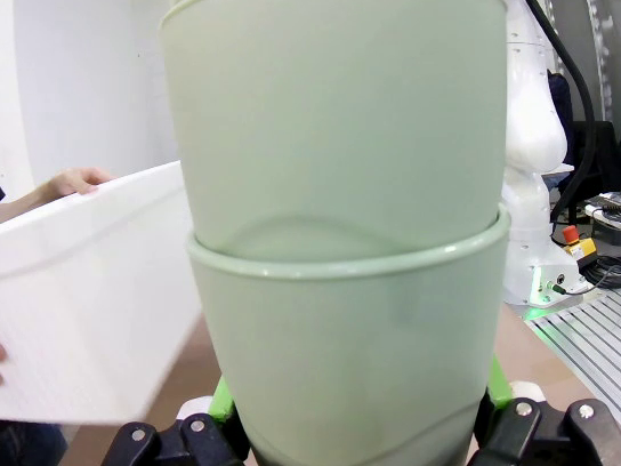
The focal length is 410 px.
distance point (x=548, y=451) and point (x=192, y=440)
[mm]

90mm.

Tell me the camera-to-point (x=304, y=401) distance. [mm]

84mm.

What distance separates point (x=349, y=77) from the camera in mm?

63mm.

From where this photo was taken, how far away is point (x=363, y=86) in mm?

64mm.

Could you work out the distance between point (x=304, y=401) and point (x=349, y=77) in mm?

66mm.

